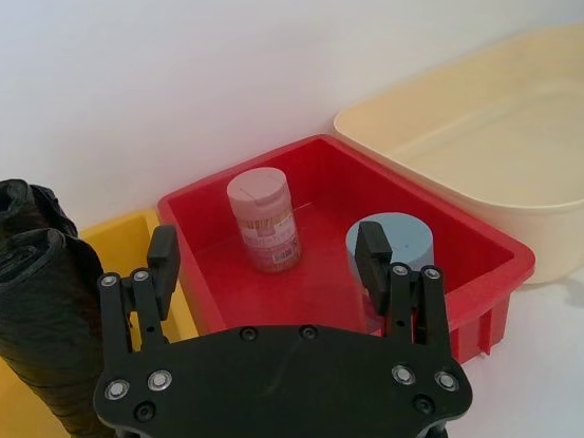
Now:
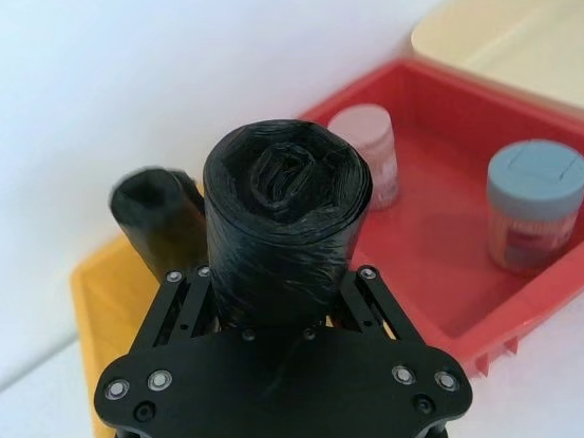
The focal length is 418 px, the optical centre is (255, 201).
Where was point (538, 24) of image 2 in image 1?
[465, 129]
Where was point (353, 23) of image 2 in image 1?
[279, 98]
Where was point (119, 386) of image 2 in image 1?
on the gripper
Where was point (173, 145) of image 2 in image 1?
[79, 178]
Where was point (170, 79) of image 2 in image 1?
[82, 116]
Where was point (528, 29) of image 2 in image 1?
[457, 131]
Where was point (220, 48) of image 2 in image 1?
[138, 96]
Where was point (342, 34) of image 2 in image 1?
[267, 105]
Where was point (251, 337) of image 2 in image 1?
on the gripper
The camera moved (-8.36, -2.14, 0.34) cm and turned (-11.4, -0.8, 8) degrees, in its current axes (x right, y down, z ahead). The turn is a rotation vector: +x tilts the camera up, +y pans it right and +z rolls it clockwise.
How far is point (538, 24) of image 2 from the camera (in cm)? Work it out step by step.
In image 1: (465, 129)
Lens distortion: small
Corrected for the turn = (465, 129) rotated by (11.4, 0.8, -8) degrees = (467, 7)
Parallax in x = 467 - 538 = -71 px
Pixels from centre = 467 - 255 = 212 px
Depth = (focal length * move right - pixels from centre * move ahead) / parallax = (418 * (-8.36) - 212 * 0.34) / (-71) = (-3494.48 - 72.08) / (-71) = -3566.56 / (-71) = 50.2 cm
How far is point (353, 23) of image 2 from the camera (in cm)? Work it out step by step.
In image 1: (279, 98)
Lens distortion: small
Corrected for the turn = (279, 98) rotated by (11.4, 0.8, -8) degrees = (265, 1)
Parallax in x = 265 - 353 = -88 px
Pixels from centre = 265 - 255 = 10 px
Depth = (focal length * move right - pixels from centre * move ahead) / parallax = (418 * (-8.36) - 10 * 0.34) / (-88) = (-3494.48 - 3.4) / (-88) = -3497.88 / (-88) = 39.7 cm
